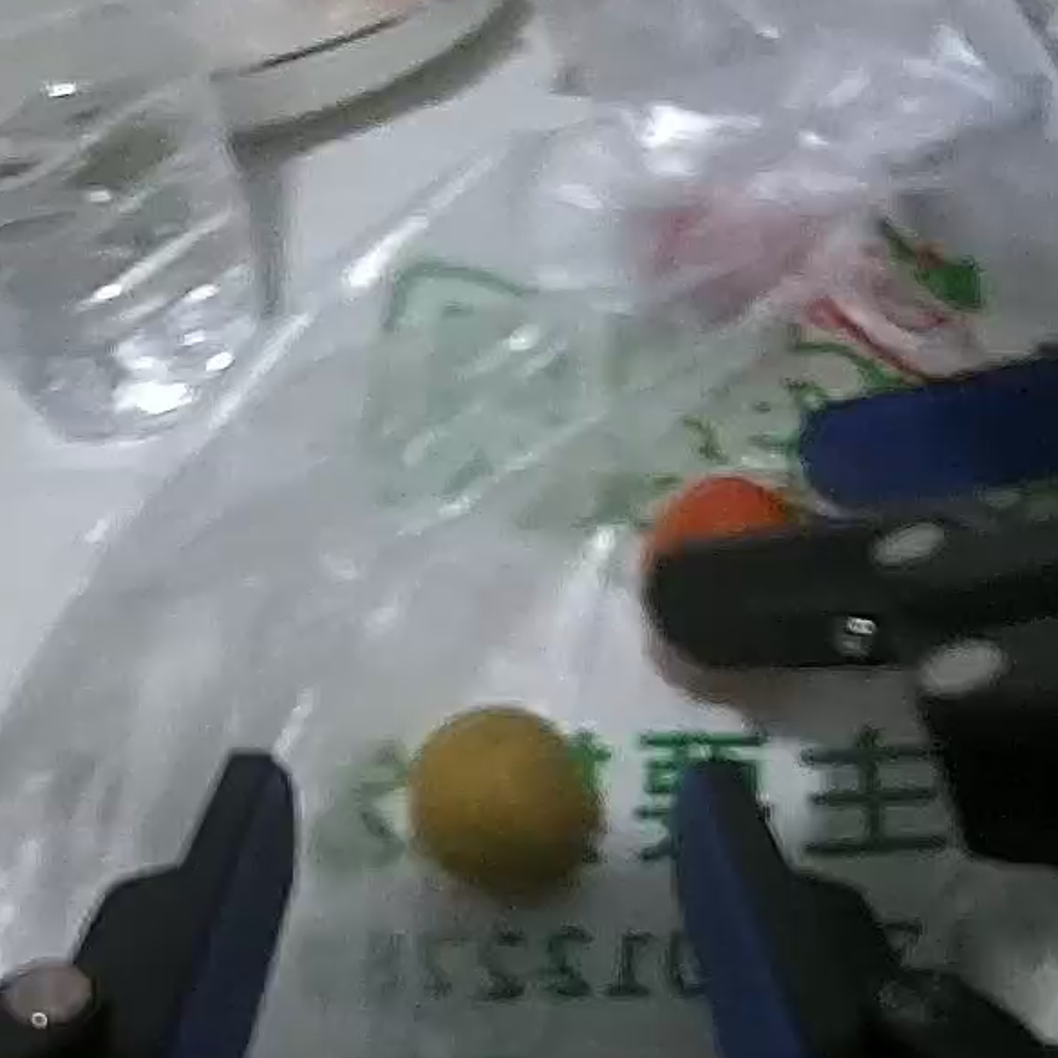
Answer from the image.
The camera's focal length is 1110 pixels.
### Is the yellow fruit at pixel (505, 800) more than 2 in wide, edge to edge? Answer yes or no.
no

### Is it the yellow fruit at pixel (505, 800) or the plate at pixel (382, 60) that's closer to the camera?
yellow fruit

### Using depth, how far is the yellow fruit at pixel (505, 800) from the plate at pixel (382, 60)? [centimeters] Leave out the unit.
22.7

